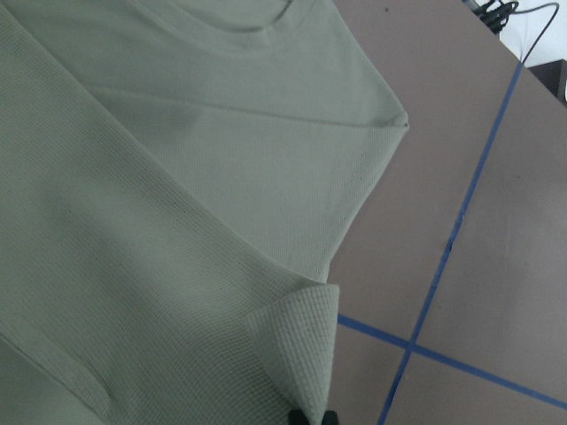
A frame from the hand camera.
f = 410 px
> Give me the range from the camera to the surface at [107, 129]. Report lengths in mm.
276 mm
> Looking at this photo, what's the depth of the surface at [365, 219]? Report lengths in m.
0.393 m
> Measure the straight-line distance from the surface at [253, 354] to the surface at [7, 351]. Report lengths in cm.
18.6 cm
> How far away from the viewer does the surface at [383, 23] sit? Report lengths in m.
0.381 m
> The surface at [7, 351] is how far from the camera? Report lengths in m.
0.267 m
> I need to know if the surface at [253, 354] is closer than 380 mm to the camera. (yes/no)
yes
